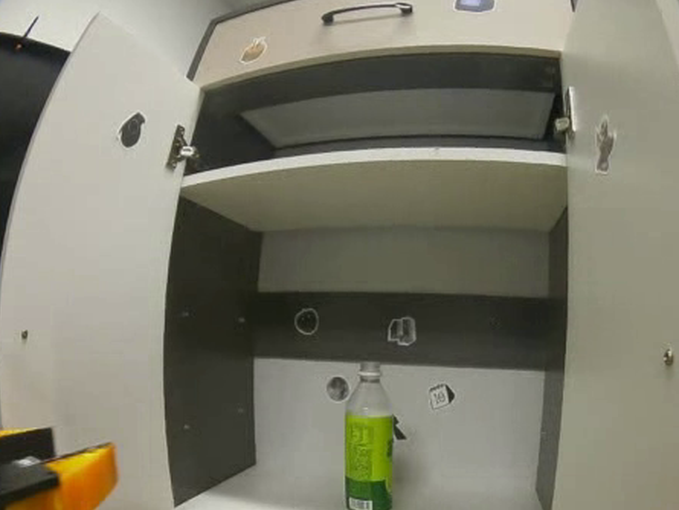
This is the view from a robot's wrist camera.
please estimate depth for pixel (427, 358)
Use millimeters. Somewhere near 676 mm.
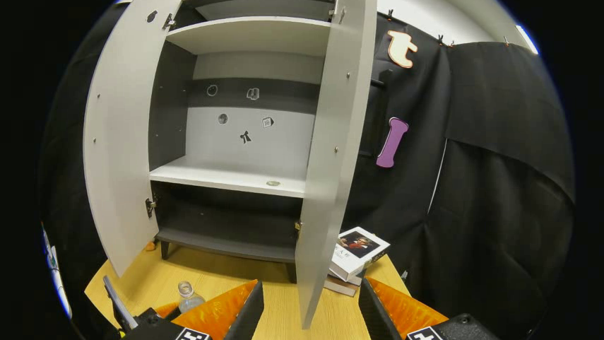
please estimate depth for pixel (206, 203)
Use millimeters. Somewhere near 745 mm.
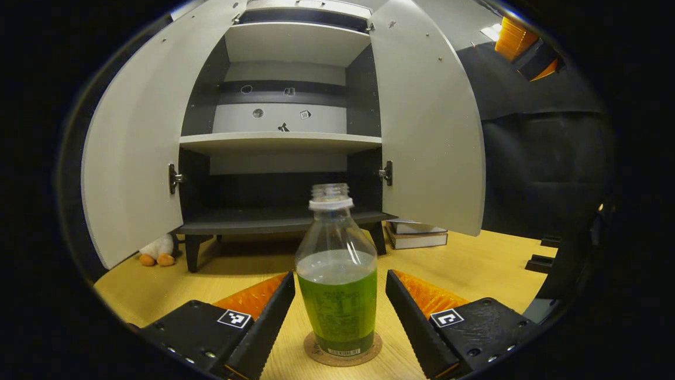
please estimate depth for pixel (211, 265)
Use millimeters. Somewhere near 367 mm.
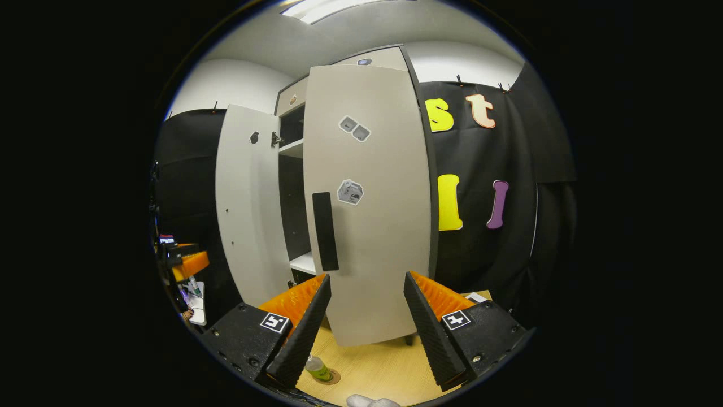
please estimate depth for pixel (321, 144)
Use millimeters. Somewhere near 314 mm.
